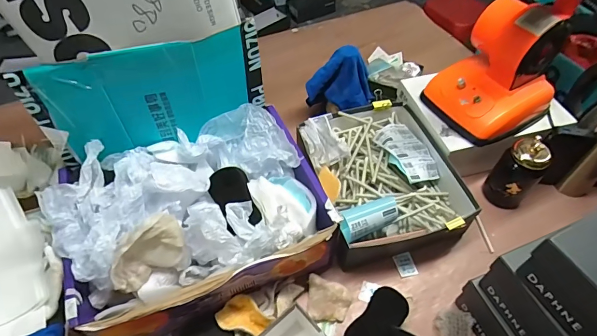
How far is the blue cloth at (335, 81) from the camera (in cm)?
83.4
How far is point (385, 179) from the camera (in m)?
0.71
